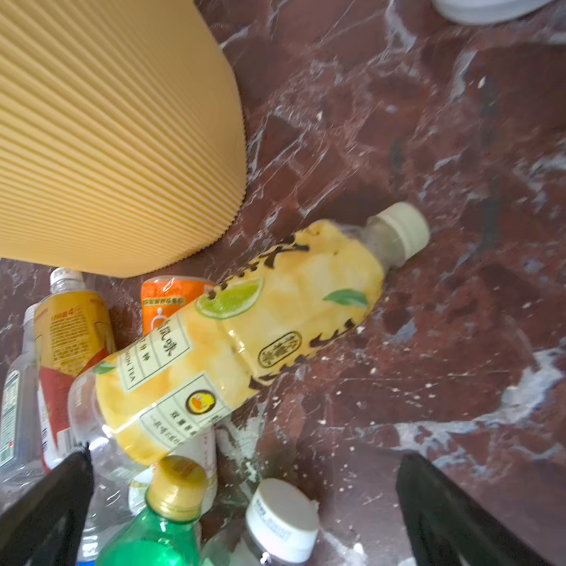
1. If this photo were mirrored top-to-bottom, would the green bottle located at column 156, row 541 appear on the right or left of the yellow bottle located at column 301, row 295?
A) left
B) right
A
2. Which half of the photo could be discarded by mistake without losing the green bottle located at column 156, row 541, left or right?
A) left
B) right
B
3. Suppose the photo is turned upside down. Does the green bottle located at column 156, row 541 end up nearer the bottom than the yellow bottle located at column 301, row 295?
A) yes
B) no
B
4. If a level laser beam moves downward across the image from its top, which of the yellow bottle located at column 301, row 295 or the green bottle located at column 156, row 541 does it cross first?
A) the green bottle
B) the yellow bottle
B
